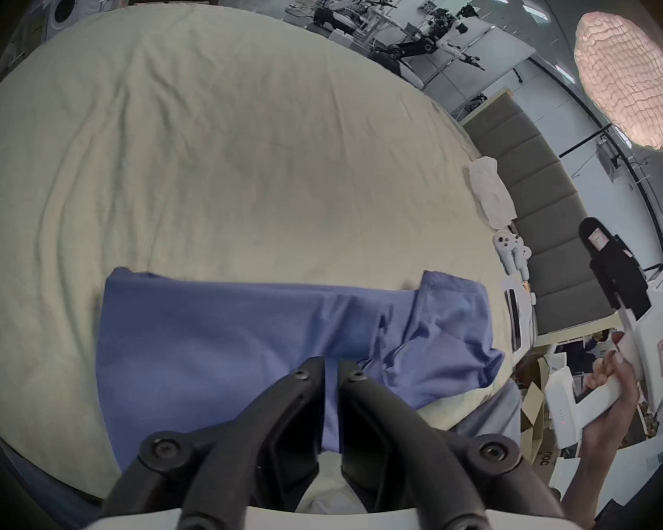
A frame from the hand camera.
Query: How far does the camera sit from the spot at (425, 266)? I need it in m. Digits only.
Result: 0.306
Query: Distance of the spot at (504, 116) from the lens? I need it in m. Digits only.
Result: 0.717
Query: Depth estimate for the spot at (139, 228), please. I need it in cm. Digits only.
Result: 13.9
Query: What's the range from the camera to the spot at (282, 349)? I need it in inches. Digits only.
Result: 6.5
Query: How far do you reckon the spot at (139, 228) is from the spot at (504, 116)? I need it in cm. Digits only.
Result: 135.8
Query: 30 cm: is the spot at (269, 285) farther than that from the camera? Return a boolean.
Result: False
